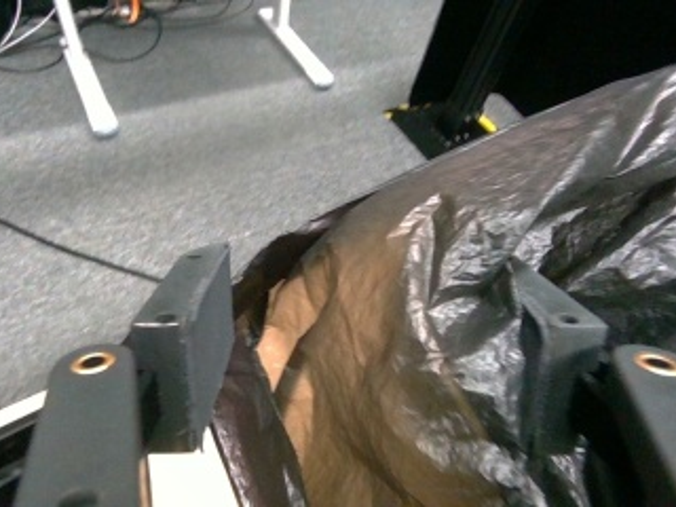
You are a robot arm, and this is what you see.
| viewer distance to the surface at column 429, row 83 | 145.5 cm |
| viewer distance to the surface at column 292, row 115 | 149.1 cm |
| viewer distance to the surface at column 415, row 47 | 187.7 cm |
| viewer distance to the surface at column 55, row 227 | 109.0 cm |
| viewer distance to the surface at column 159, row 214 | 117.4 cm |
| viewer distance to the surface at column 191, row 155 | 130.9 cm |
